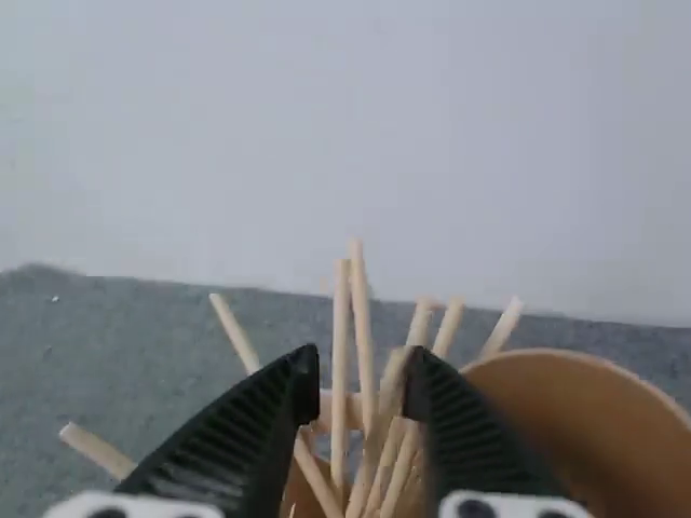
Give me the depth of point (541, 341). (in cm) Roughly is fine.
40 centimetres

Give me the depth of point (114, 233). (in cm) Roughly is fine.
55 centimetres

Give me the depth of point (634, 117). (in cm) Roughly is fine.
33 centimetres

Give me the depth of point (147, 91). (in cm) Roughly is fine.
43 centimetres

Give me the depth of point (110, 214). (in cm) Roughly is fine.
54 centimetres

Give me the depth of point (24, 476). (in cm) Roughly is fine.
38 centimetres

